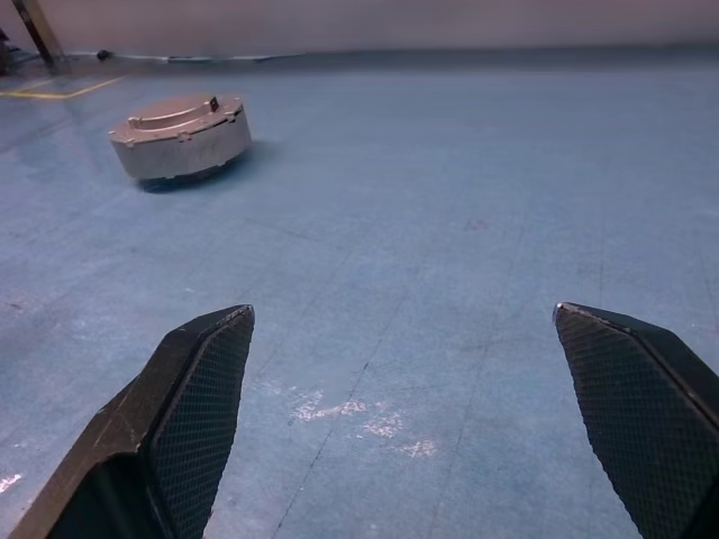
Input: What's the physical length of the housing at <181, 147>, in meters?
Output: I make the housing at <181, 147> about 0.096m.
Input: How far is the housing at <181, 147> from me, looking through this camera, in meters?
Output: That's 0.310m.
